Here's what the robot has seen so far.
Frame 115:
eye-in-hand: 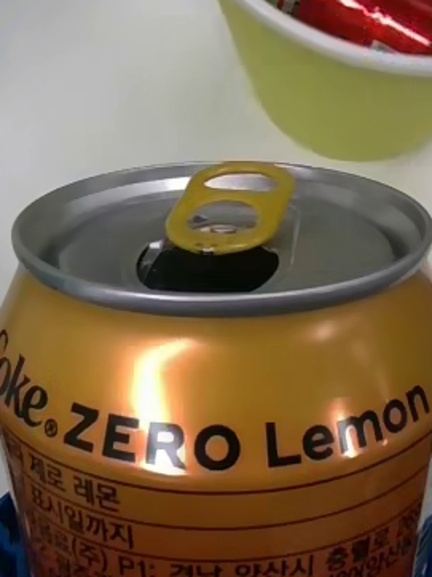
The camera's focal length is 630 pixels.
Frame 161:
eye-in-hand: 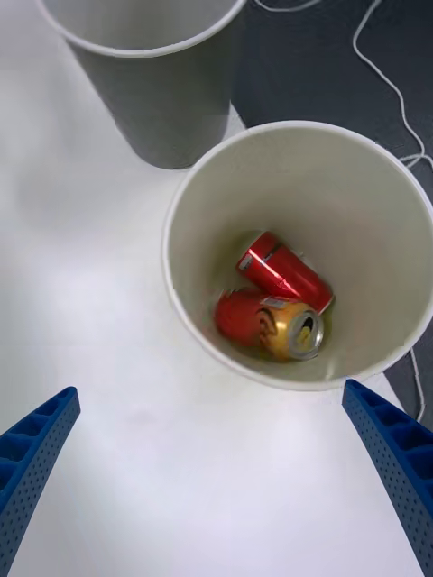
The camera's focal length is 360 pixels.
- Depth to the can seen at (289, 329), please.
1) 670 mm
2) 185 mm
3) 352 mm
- 3
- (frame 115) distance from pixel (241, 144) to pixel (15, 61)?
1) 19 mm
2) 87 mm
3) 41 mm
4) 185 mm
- 4
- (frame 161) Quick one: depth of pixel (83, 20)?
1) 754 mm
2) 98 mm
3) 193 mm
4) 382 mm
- 4
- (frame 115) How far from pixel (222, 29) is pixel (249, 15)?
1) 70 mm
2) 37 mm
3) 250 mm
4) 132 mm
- 3
